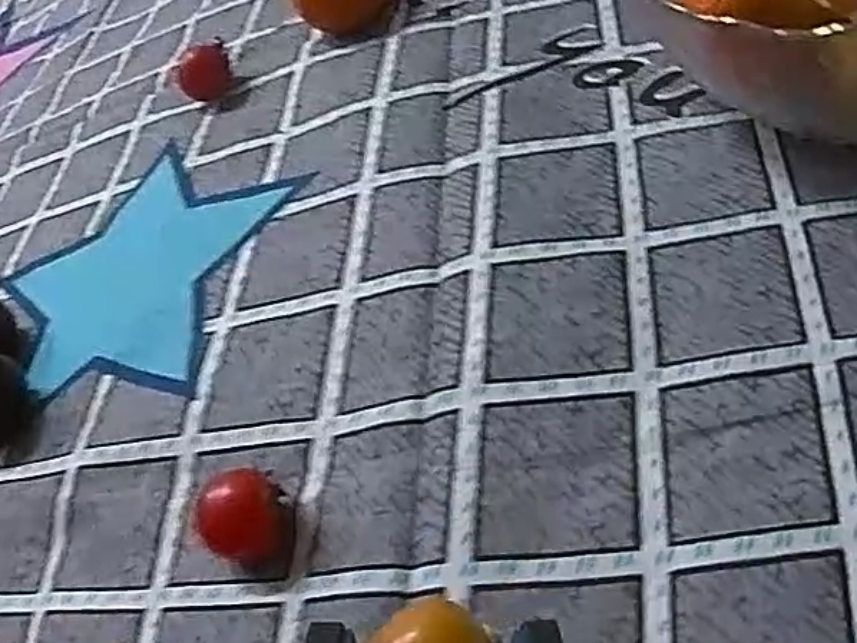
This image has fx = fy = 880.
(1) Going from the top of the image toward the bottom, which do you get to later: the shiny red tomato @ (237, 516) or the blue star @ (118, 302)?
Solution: The shiny red tomato.
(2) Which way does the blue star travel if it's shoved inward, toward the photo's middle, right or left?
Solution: Right.
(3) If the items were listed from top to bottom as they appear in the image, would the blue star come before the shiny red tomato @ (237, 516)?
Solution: Yes.
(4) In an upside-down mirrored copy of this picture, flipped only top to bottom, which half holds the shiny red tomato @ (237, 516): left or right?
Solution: Left.
